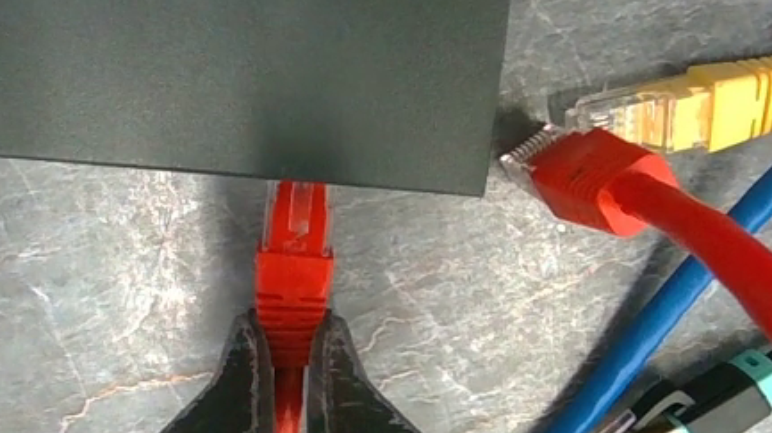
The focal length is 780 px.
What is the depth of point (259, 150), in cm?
12.1
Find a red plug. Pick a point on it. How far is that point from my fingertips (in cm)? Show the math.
Where the fingertips would meet: pixel (296, 337), depth ≈ 14.9 cm
Red plug: pixel (564, 166), depth ≈ 12.5 cm
Forward = object depth - fingertip depth = 12.5 - 14.9 = -2.4 cm
Right of the fingertips ≈ 4.4 cm
Down from the fingertips ≈ -3.1 cm
Total distance = sqrt(forward^2 + right^2 + down^2) = sqrt((-2.4)^2 + 4.4^2 + (-3.1)^2) = 5.9 cm
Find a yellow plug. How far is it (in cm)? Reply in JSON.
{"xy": [726, 104], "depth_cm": 13.0}
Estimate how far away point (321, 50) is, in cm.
11.8
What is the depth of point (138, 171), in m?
0.145
